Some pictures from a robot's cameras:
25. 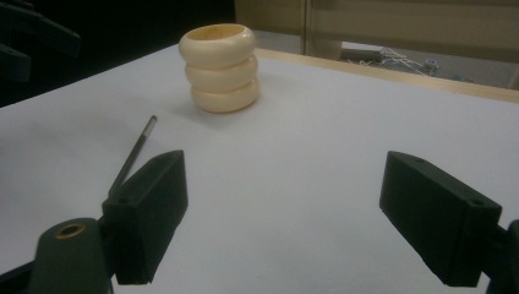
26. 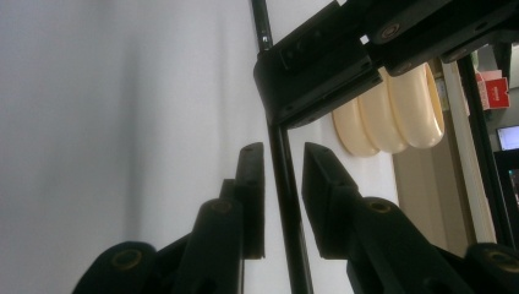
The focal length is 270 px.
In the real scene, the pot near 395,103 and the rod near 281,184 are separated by 225mm, point to point.
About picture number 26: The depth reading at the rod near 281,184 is 86mm.
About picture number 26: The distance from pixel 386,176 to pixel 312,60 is 423mm.
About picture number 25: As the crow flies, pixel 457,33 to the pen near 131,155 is 1613mm.
